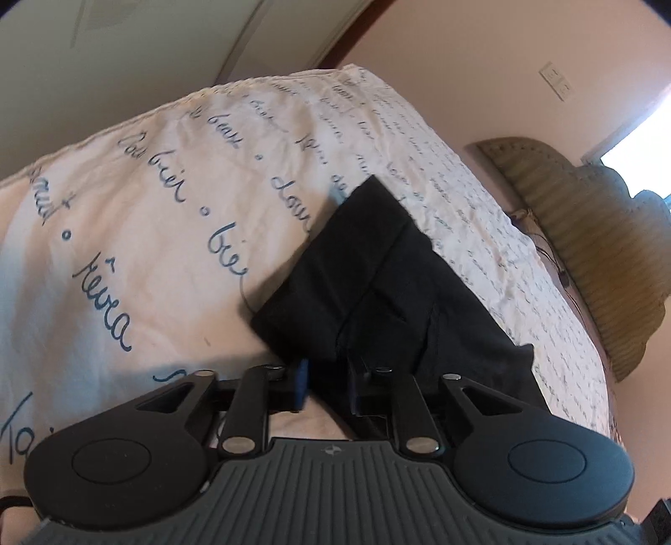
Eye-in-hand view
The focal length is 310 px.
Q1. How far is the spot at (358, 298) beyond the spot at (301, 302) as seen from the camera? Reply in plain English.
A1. From the viewpoint, the spot at (358, 298) is farther than the spot at (301, 302) by approximately 3.1 cm.

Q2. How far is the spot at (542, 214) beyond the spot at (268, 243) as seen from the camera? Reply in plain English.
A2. From the viewpoint, the spot at (542, 214) is farther than the spot at (268, 243) by approximately 114.2 cm.

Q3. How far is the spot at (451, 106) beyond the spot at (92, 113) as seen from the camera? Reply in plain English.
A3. From the viewpoint, the spot at (451, 106) is farther than the spot at (92, 113) by approximately 80.7 cm.

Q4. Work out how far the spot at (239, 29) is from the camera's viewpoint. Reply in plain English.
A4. The spot at (239, 29) has a depth from the camera of 61.0 cm.

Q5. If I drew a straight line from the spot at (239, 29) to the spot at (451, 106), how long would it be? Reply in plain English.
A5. The spot at (451, 106) lies at a distance from the spot at (239, 29) of about 104.3 cm.

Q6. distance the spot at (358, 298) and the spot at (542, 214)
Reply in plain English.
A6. The distance from the spot at (358, 298) to the spot at (542, 214) is 159.6 cm.

